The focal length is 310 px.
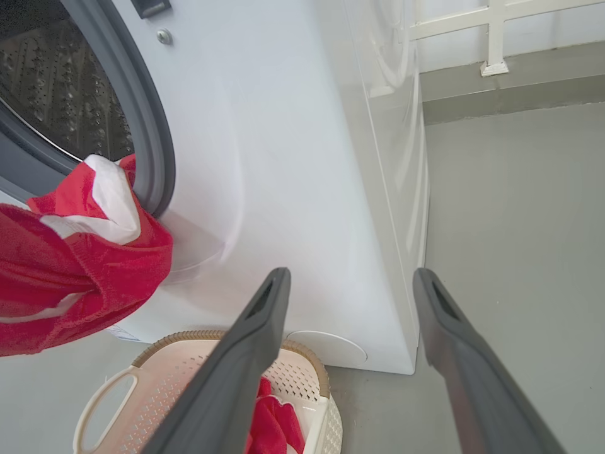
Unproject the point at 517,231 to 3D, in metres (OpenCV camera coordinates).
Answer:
(0.422, 0.007, 0.562)

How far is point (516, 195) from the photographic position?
63.4 cm

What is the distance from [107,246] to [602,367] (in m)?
0.596

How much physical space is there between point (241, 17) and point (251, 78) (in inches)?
1.15

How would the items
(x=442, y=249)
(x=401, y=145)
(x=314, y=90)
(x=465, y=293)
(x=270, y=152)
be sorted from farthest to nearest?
(x=442, y=249), (x=465, y=293), (x=401, y=145), (x=270, y=152), (x=314, y=90)

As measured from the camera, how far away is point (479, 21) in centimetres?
89.6

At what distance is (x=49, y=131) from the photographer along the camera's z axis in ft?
1.541

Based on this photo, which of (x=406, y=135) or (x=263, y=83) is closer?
(x=263, y=83)

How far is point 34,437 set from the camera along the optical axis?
0.617 metres

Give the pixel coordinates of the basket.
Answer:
[127,378]

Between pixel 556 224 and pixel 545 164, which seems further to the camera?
pixel 545 164

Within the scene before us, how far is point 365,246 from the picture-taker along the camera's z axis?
0.251m

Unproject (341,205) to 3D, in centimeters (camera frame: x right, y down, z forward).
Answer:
(2.8, -1.6, 22.8)

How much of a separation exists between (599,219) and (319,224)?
607 millimetres

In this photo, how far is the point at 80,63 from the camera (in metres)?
0.633

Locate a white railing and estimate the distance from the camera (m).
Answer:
(493, 38), 0.900 m

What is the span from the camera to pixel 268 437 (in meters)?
0.406

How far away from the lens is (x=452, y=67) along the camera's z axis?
1.069 metres

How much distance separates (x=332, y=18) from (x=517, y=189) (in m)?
0.667
